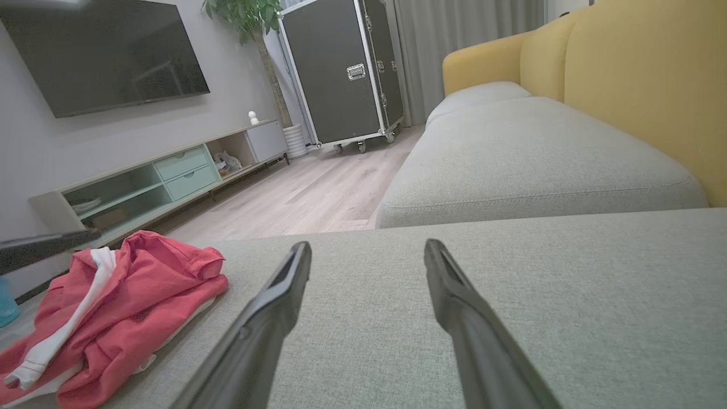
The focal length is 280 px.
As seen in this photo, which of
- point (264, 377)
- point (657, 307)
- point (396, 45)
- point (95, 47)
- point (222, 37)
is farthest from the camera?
point (396, 45)

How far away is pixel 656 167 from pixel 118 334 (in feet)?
2.47

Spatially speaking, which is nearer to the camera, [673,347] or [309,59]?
[673,347]

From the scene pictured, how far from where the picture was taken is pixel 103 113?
1818 mm

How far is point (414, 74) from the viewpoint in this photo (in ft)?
10.35

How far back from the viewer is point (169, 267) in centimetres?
31.5

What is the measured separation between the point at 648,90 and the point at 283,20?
8.465 ft

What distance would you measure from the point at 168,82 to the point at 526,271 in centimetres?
279.6

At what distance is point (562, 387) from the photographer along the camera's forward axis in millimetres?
158

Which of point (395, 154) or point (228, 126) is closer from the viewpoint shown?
point (395, 154)

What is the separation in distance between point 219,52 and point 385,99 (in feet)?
5.54

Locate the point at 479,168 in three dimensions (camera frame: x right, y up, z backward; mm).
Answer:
(235, 119, -569)

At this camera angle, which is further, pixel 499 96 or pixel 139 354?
pixel 499 96

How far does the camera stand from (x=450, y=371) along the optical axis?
0.18 meters

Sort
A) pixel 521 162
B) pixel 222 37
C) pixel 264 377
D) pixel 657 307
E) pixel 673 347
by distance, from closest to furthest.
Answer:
pixel 264 377 → pixel 673 347 → pixel 657 307 → pixel 521 162 → pixel 222 37

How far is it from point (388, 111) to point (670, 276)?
8.676 ft

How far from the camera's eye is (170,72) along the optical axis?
7.101 feet

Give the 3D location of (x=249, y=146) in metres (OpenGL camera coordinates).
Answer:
(-1.048, 0.736, -2.549)

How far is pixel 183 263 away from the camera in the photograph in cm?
31.3

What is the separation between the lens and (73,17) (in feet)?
5.25

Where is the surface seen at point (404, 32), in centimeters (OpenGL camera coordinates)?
(43.4, 210.6, -300.1)

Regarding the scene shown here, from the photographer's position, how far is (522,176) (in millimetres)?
506

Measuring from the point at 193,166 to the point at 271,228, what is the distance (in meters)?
1.01
